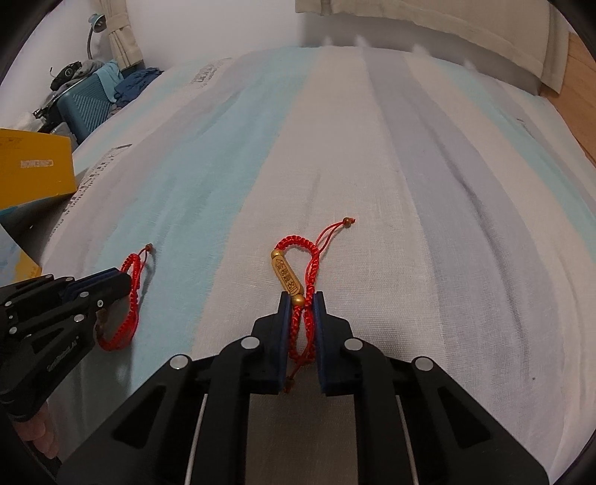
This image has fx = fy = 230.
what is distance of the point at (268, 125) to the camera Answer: approx. 28.1 cm
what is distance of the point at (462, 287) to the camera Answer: approx. 12.7 cm
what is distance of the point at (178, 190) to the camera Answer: approx. 20.9 cm
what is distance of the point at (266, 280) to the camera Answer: approx. 13.9 cm
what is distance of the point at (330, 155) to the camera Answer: approx. 22.4 cm
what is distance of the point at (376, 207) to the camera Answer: approx. 17.5 cm
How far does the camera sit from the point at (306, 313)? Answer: approx. 11.4 cm
